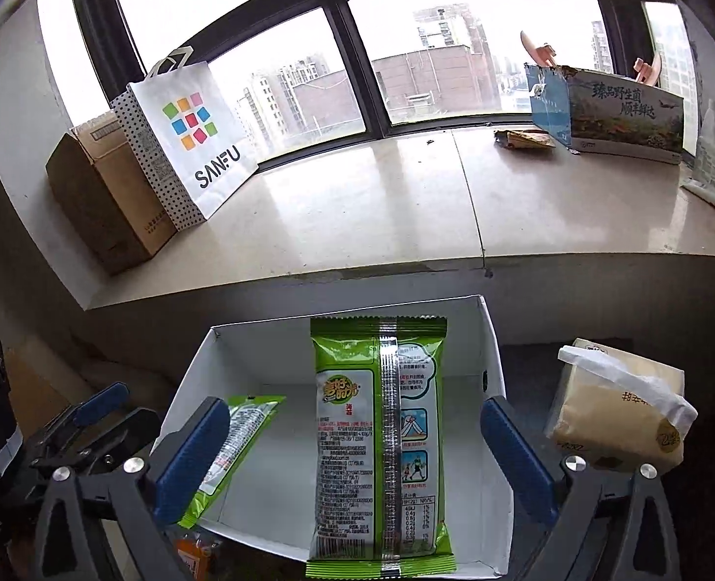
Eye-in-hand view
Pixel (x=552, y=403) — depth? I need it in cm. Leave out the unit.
25.2

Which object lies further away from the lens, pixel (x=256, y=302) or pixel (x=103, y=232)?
pixel (x=103, y=232)

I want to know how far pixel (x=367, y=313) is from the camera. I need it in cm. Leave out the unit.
27.0

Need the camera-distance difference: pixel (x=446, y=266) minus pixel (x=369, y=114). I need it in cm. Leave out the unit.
-40.2

